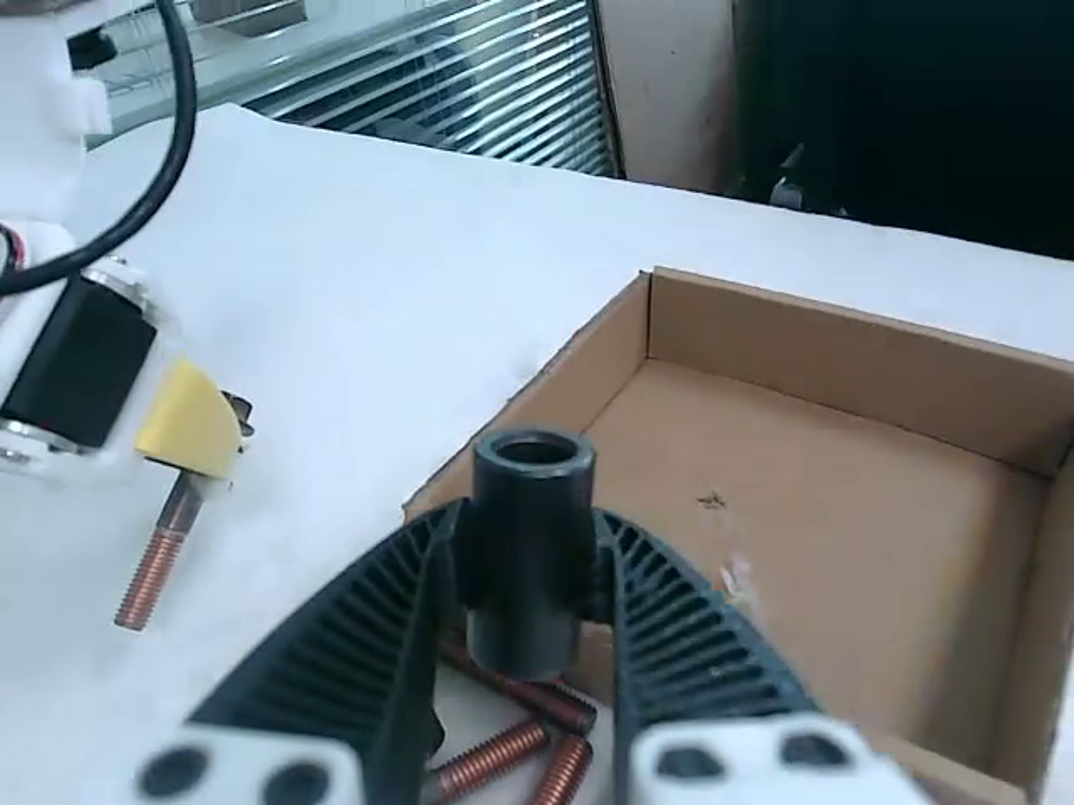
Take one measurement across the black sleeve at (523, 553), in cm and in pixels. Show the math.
Actual span ~ 1.9 cm
Endpoints: (476, 550), (596, 558)
Span in pixels = sqrt((596 - 476)**2 + (558 - 550)**2) = 120 px
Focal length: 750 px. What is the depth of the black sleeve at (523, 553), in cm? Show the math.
Distance = focal length * actual span / span in pixels = 750 * 1.9 / 120 = 11.9 cm
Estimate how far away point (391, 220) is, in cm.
41.7
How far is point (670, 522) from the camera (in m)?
0.243
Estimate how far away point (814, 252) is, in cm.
36.1
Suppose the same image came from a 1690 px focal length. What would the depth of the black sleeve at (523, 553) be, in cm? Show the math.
Distance = focal length * actual span / span in pixels = 1690 * 1.9 / 120 = 26.8 cm
